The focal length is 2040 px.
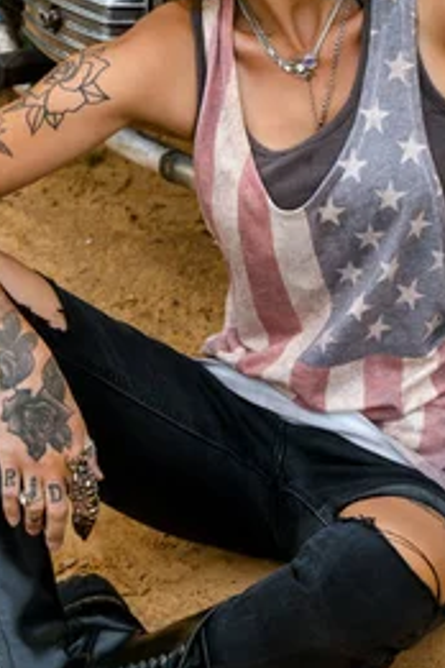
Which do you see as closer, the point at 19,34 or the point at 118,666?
the point at 118,666

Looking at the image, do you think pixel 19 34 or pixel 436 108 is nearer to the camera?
pixel 436 108

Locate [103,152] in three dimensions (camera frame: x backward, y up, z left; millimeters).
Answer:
(-4009, 356, 233)

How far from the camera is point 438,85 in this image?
7.96ft

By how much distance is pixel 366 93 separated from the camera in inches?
95.2

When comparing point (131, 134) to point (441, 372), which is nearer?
point (441, 372)

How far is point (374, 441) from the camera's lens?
2.50m

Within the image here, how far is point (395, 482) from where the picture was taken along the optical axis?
2434mm

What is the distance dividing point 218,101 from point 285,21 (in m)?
0.13

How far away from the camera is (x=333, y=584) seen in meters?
2.25

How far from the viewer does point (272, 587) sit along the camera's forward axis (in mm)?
2288

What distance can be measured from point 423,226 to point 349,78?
0.20 meters

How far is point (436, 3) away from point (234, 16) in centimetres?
26

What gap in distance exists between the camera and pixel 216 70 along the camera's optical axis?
2.48 meters

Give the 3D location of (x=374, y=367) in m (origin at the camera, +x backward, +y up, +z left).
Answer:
(-2.50, -0.04, -0.19)

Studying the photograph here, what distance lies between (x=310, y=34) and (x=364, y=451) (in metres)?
0.51

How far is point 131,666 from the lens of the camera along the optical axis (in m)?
2.39

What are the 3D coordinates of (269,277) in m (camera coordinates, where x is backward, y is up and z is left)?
(-2.50, 0.07, -0.06)

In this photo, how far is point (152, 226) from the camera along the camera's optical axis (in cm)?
376

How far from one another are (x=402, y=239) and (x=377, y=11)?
275mm

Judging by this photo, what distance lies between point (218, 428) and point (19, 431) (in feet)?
1.11
